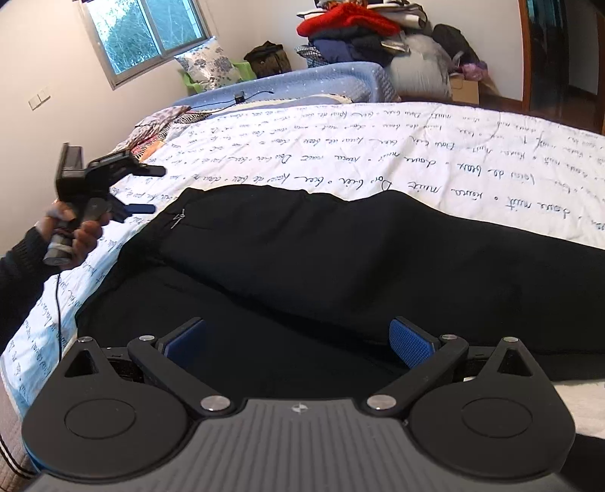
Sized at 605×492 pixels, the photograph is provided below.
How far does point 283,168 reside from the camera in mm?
444

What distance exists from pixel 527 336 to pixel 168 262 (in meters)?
0.40

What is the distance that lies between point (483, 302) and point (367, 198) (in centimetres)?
17.1

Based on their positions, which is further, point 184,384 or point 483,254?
point 483,254

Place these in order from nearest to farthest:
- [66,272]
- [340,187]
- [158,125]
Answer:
1. [340,187]
2. [66,272]
3. [158,125]

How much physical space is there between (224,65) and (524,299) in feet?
8.53

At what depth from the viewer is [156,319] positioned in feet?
0.92

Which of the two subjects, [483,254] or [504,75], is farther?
[504,75]

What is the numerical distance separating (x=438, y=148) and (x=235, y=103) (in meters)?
1.09

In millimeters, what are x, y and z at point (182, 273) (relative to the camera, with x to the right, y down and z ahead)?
(-143, 24, 323)

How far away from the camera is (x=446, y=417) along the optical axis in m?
0.05

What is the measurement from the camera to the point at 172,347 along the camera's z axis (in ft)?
0.30

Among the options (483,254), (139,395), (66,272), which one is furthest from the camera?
(66,272)

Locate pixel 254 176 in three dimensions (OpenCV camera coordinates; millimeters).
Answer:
(-76, -128, 454)

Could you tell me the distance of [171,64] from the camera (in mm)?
1887

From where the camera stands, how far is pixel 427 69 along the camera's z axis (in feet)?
4.61

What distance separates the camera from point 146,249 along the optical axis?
1.210 ft

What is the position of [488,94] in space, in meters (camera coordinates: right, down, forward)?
(1.514, -1.281, 1.620)

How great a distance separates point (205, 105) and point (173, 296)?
4.557 ft

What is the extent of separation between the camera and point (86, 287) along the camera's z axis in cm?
38.2

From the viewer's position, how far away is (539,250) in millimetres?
201

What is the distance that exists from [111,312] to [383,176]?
409mm

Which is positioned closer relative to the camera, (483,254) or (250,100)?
(483,254)
